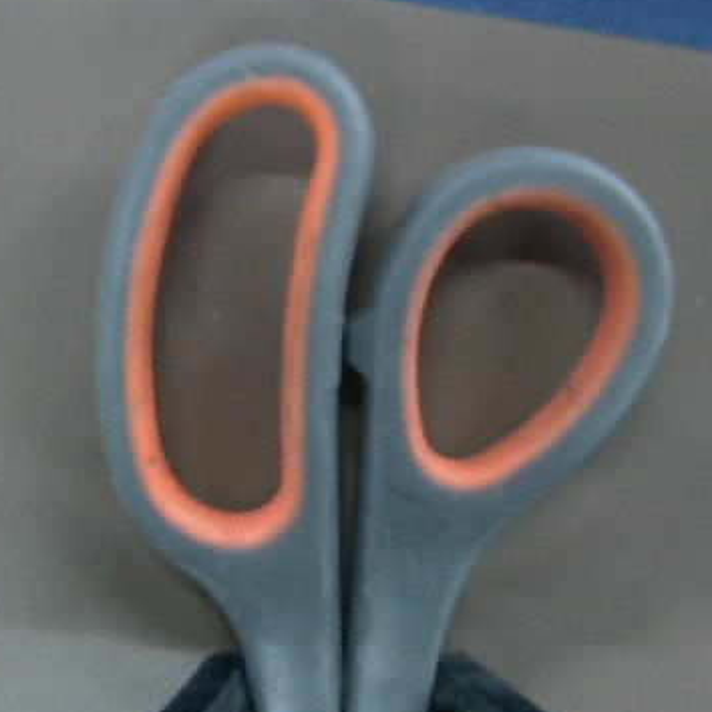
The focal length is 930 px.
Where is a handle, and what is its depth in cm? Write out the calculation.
Location: (264, 558)
Endpoints: (99, 400), (334, 414)
Size in pixels = √((334 − 99)² + (414 − 400)²) = 235 px
Actual size ≈ 3.5 cm
Distance = focal length × actual size / size in pixels = 930 × 3.5 / 235 = 13.9 cm
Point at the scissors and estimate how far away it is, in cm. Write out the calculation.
Location: (338, 692)
Endpoints: (99, 307), (498, 528)
Size in pixels = √((498 − 99)² + (528 − 307)²) = 456 px
Actual size ≈ 6.7 cm
Distance = focal length × actual size / size in pixels = 930 × 6.7 / 456 = 13.7 cm
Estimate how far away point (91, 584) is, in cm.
14.7
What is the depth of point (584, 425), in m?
0.14
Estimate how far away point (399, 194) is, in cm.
13.9
